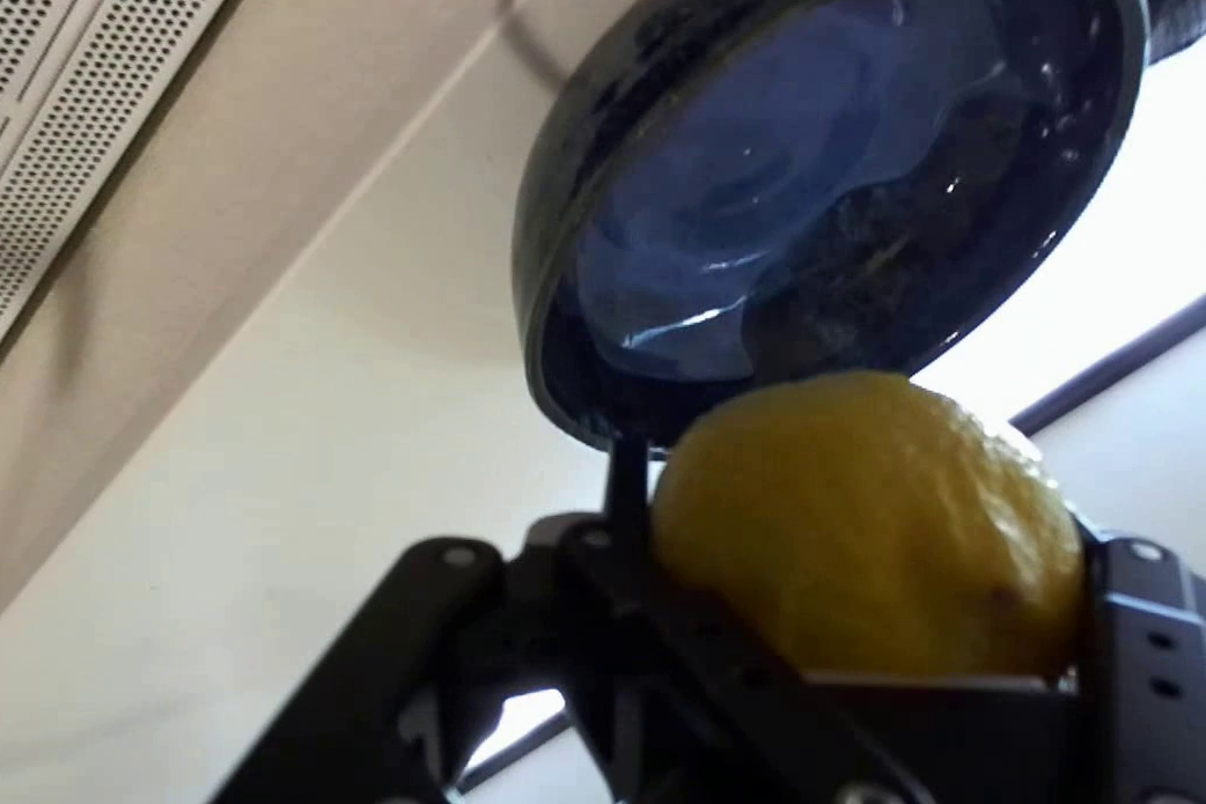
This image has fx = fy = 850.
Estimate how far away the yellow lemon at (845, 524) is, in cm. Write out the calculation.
Actual size ~ 6.4 cm
Edges: (654, 524), (1073, 524)
Size in the image = 1073 - 654 = 419 px
Depth = focal length * actual size / size in the image = 850 * 6.4 / 419 = 13.0 cm
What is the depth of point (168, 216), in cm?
36.7
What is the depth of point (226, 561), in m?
0.36
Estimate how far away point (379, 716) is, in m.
0.09
